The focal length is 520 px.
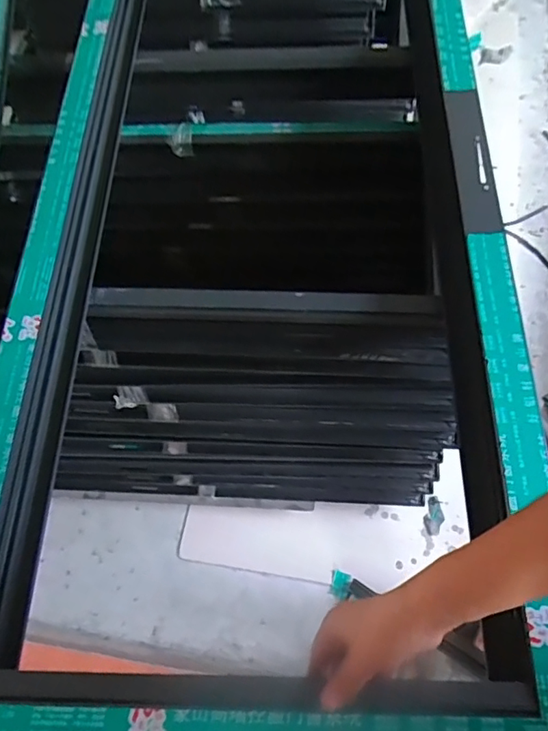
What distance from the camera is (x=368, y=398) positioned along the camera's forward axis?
2.927 feet

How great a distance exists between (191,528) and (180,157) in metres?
0.864

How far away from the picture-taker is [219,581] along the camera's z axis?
1.250 m

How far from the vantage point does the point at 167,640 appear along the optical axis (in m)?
1.196

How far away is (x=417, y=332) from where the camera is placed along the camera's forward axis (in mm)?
683

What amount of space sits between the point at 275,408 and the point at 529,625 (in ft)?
1.913

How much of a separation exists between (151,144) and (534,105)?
1.751 meters

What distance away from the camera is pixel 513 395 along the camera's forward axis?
0.524 metres

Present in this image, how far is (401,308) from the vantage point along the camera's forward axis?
2.179ft

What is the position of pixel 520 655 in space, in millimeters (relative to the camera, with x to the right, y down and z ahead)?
(207, 245, 404)

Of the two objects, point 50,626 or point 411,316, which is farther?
point 50,626

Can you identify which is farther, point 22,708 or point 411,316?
point 411,316

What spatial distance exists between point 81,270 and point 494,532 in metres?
0.590

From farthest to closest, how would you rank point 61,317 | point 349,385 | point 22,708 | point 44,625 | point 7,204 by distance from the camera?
point 44,625
point 7,204
point 349,385
point 61,317
point 22,708

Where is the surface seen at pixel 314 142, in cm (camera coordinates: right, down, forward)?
(7.0, -37.3, 96.0)

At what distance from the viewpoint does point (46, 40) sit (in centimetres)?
165.5

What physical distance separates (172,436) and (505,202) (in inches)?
57.59

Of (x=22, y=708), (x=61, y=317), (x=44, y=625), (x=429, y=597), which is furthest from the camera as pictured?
(x=44, y=625)

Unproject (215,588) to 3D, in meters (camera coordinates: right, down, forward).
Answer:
(-0.148, 0.568, 1.241)

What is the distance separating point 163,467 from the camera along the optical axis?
122.2cm

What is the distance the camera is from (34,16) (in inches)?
62.44

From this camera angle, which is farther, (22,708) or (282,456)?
(282,456)

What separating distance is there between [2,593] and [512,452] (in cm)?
51.3
